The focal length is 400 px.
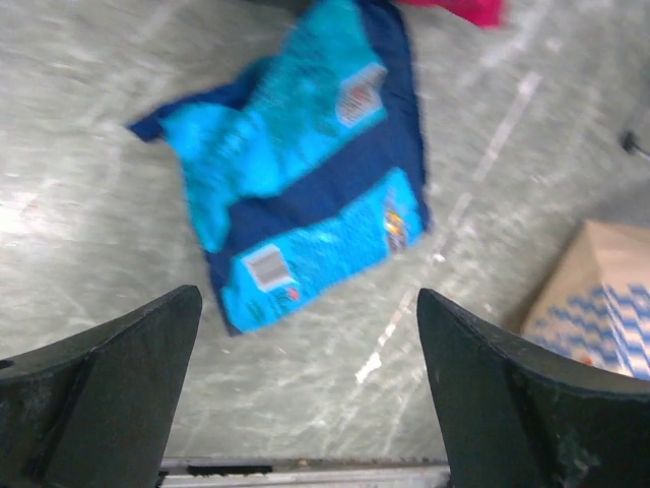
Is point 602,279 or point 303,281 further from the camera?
point 602,279

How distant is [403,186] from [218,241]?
126 mm

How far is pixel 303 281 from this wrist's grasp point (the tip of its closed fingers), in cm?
11.9

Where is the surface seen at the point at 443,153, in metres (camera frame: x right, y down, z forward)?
(0.098, -0.076, 0.324)

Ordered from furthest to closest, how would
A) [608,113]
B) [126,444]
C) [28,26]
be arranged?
[608,113] → [28,26] → [126,444]

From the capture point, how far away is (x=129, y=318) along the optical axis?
0.352 feet

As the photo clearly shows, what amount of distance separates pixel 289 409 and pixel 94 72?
0.314 meters

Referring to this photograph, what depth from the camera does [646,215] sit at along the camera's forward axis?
0.489 meters

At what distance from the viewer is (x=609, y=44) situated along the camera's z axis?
0.348 m

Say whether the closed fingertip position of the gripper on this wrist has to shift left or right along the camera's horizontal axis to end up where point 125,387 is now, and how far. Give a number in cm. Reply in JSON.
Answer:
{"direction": "left", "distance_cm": 4.9}

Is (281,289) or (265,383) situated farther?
(265,383)

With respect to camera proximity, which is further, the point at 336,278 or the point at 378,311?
the point at 378,311

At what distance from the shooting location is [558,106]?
35.4 cm

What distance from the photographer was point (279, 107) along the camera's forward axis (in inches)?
7.71

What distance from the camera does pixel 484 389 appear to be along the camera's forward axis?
0.085 m

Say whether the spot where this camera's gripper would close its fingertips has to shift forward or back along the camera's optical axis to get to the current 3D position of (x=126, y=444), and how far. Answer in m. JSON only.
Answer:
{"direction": "back", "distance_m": 0.054}

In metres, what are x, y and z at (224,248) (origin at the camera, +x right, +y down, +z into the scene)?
(-0.055, 0.001, 0.220)

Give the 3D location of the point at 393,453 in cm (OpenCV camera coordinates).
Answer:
(8.6, 25.5, 48.6)

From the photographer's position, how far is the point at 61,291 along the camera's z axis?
9.89 inches

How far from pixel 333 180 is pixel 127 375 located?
0.537 feet

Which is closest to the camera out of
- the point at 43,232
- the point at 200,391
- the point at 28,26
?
the point at 28,26

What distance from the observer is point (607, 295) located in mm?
352

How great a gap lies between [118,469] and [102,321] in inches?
8.14

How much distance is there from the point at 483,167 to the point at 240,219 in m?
0.236

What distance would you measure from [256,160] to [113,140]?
9.4cm

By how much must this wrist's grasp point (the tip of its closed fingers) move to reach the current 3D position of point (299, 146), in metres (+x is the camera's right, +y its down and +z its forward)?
(-0.014, -0.072, 0.062)

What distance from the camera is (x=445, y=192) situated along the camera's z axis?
1.126 feet
